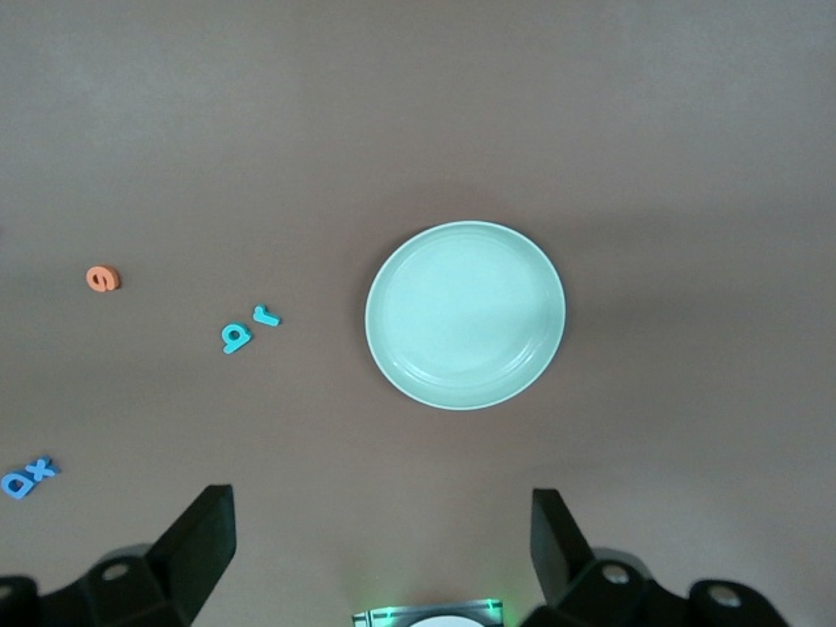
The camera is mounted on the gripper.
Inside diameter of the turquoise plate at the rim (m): 0.19
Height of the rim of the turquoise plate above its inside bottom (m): 0.02
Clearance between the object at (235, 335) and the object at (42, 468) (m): 0.24
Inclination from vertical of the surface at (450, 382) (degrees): 67
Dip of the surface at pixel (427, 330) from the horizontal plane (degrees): 1
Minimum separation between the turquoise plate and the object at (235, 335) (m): 0.12
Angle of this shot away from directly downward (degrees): 19
